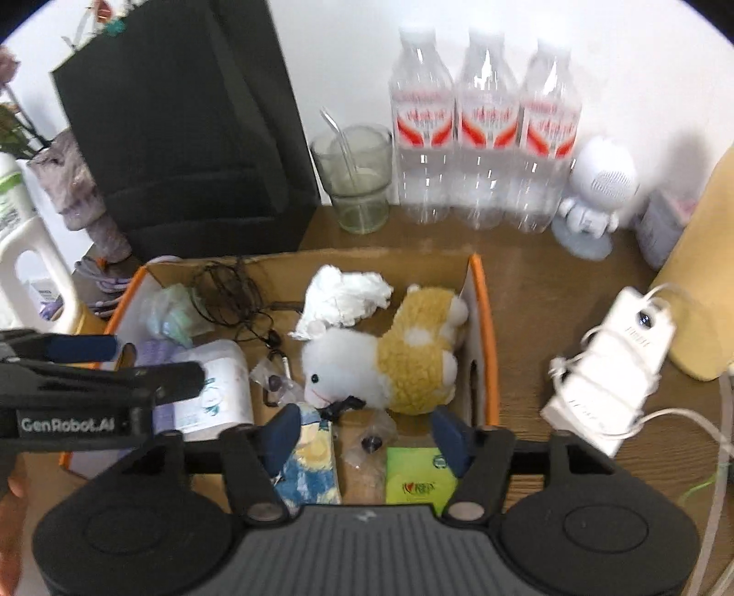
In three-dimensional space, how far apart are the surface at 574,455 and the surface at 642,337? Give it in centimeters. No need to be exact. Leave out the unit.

24

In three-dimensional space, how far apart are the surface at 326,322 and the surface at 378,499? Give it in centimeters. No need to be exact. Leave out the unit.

14

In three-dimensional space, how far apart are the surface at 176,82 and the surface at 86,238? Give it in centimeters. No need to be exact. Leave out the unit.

45

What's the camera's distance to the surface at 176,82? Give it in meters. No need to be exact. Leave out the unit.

0.20

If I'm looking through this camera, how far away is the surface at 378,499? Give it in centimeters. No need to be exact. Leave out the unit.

22

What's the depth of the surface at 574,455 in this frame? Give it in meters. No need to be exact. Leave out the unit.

0.07

